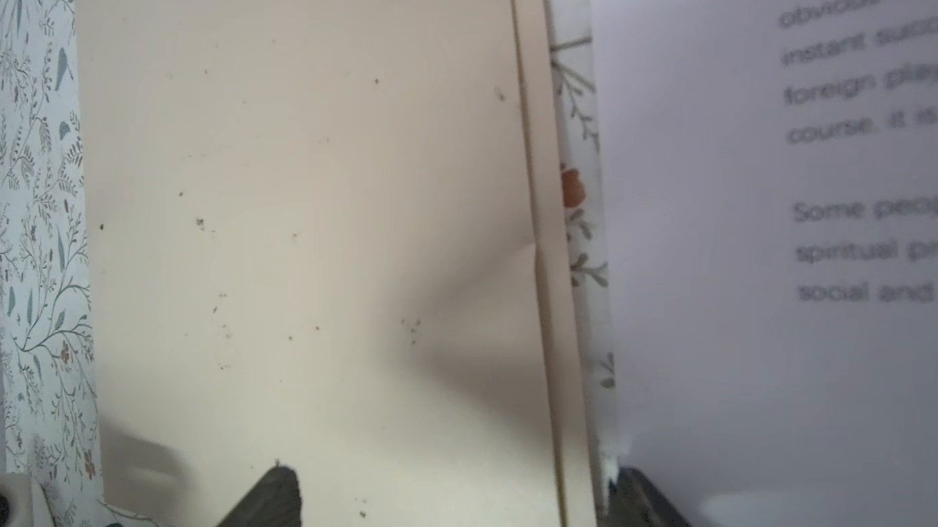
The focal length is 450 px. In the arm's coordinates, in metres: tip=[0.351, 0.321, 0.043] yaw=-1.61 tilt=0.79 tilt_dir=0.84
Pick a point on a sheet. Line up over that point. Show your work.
Sheet: at (847, 2)
Spot straight below the gripper: (505, 453)
Gap right in the image ≈ 0.065 m
Gap up in the image ≈ 0.087 m
Image right, in the arm's axes = (cos(yaw), sin(yaw)) = (cos(-1.61), sin(-1.61)) = (-0.039, -0.999)
Image up, in the arm's axes = (-sin(yaw), cos(yaw)) = (0.999, -0.039)
Move = gap right × image right + gap up × image up = 0.065 × (-0.039, -0.999) + 0.087 × (0.999, -0.039) = (0.084, -0.068) m
New position = tip + move = (0.351, 0.321) + (0.084, -0.068) = (0.435, 0.253) m
Length of the move = √(0.084² + (-0.068)²) = 0.108 m
Lined up before moving (within 0.02 m)? 0.108 ≥ 0.02, so no
